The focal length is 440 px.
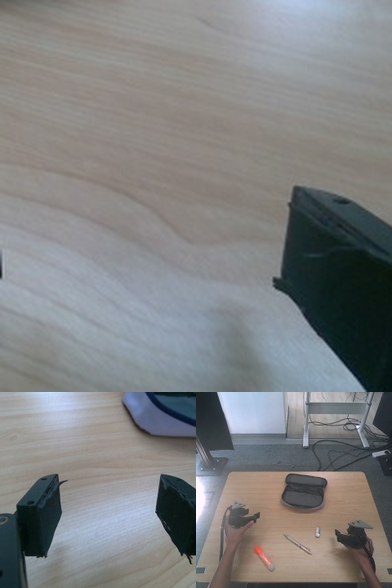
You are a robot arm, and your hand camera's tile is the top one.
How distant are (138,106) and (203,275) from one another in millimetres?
73

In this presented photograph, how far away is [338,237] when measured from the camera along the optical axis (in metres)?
0.082

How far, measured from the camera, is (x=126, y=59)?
0.184m

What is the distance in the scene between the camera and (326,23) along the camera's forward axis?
0.209m

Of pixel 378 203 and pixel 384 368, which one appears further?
pixel 378 203

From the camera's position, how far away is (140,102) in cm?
17.2

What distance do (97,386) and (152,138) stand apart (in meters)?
0.088

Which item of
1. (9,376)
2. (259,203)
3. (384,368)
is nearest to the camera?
(384,368)

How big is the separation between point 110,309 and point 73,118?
0.077m

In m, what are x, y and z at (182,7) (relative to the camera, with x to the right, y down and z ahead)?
(-0.007, -0.088, 0.206)

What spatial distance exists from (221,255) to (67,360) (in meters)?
0.056

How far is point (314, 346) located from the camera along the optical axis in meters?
0.132

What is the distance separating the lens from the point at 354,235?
0.082 meters

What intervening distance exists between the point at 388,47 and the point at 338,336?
6.25 inches

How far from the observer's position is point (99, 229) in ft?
0.463

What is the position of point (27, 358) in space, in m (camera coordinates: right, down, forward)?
(-0.047, 0.046, 0.117)

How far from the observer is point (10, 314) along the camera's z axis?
0.402 ft

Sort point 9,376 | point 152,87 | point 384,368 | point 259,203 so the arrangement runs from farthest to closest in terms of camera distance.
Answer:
point 152,87 > point 259,203 > point 9,376 > point 384,368

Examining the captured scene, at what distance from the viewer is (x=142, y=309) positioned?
0.129 m

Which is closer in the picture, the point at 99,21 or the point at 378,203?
the point at 378,203

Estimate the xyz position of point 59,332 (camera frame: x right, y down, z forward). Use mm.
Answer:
(-39, 39, 122)

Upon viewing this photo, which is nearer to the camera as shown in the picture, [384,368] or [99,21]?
[384,368]

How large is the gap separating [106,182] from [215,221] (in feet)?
0.129
